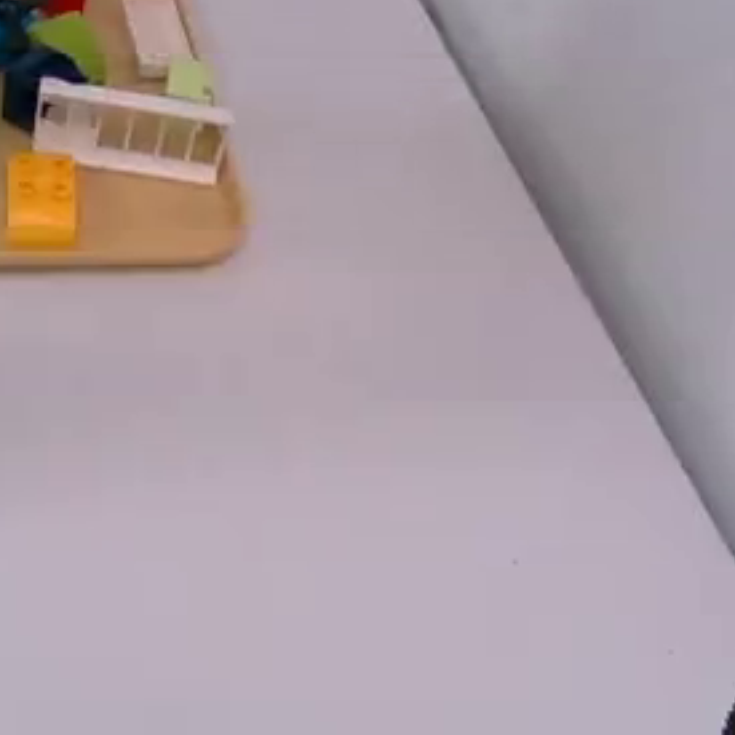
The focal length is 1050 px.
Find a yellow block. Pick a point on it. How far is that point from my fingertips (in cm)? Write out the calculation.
Where the fingertips would meet: at (240, 712), depth ≈ 9.5 cm
Yellow block: at (44, 180), depth ≈ 50.1 cm
Ahead = object depth - fingertip depth = 50.1 - 9.5 = 40.6 cm
Right of the fingertips ≈ -9.1 cm
Down from the fingertips ≈ -10.5 cm
Total distance = √(ahead² + right² + down²) = √(40.6² + (-9.1)² + (-10.5)²) = 42.9 cm
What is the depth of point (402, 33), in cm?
68.8
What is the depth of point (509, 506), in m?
0.470
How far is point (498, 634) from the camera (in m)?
0.428
